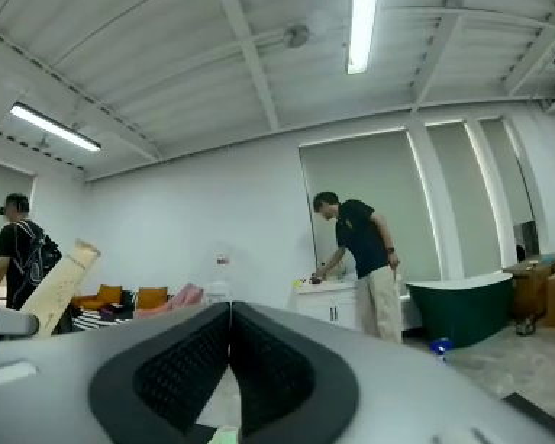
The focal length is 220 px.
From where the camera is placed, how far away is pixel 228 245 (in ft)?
7.830

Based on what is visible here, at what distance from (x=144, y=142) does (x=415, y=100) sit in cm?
348.2

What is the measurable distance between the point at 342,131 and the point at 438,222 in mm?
1575

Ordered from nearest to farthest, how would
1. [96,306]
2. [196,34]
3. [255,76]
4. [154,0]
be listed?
[154,0]
[196,34]
[255,76]
[96,306]

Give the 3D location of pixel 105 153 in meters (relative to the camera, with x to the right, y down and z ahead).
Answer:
(-2.615, -1.029, 2.598)

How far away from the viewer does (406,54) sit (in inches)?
68.36

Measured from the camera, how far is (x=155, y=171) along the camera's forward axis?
290.6cm

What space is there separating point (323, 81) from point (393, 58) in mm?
761

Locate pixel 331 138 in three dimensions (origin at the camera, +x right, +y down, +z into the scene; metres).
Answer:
(0.697, -1.030, 2.651)

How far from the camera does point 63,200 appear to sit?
8.513 ft

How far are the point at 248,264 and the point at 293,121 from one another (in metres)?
1.797

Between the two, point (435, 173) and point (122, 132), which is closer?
point (122, 132)

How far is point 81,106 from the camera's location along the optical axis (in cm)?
147.8

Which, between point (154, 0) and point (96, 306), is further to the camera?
point (96, 306)

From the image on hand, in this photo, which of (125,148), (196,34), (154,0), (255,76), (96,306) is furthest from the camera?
(125,148)

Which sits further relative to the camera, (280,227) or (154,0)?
(280,227)

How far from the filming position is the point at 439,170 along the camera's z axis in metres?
2.387

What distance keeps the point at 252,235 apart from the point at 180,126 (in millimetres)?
1640

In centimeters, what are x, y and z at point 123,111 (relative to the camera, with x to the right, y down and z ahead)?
(-166.0, -121.6, 184.4)

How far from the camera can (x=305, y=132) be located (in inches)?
106.27

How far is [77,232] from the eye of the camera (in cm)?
285.1

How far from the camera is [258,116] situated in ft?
8.207

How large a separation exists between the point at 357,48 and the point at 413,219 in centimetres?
193.4
